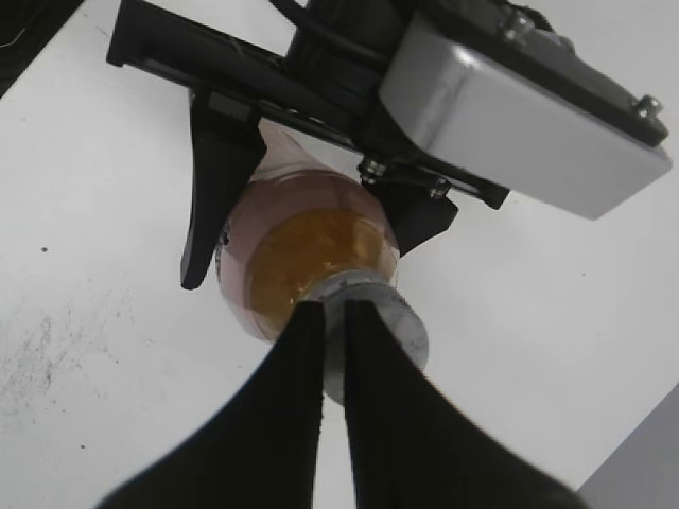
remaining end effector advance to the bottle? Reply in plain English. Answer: Something like 1.3 inches.
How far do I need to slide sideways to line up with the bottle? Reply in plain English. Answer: 0.3 inches left, more or less.
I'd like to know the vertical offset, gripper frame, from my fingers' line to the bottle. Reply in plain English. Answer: I'd say 0.5 inches up.
